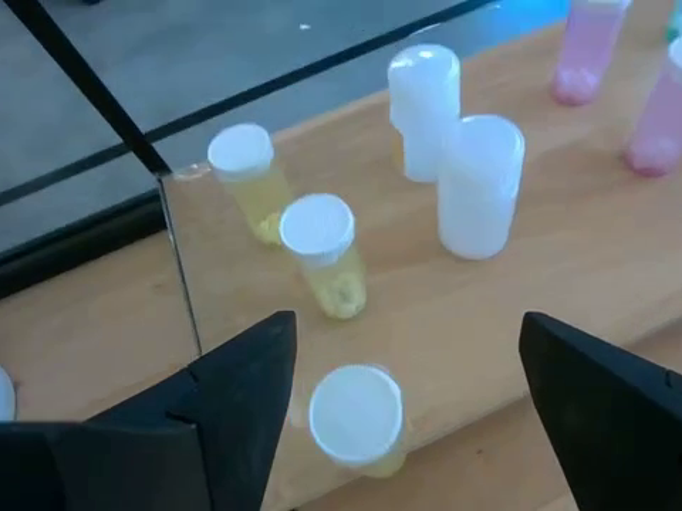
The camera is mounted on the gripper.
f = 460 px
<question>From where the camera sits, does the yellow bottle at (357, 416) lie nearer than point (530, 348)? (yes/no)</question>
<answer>No.</answer>
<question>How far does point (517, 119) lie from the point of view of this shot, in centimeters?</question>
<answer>25.2 cm or so.</answer>
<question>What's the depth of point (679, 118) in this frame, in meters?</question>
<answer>I'd say 0.191 m.</answer>
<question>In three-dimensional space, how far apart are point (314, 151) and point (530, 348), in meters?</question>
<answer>It's about 0.196 m.</answer>
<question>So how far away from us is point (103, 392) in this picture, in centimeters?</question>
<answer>About 26.5 cm from the camera.</answer>
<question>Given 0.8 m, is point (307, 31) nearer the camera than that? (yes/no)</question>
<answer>No.</answer>
